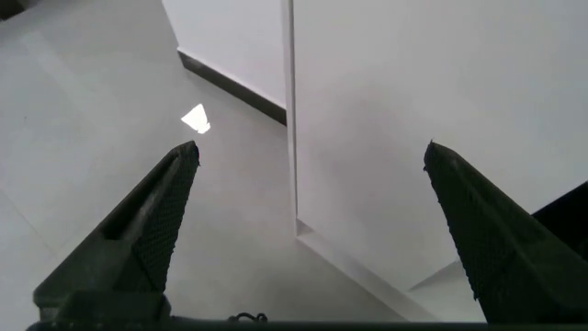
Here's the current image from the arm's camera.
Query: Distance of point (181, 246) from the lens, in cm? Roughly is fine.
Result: 62 cm
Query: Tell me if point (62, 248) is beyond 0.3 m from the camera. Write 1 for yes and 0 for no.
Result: 1
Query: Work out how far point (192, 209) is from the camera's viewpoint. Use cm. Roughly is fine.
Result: 66 cm
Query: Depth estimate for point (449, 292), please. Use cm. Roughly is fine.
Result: 46 cm
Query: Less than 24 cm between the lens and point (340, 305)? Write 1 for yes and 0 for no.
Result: 0
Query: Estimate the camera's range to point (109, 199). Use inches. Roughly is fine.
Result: 28 in
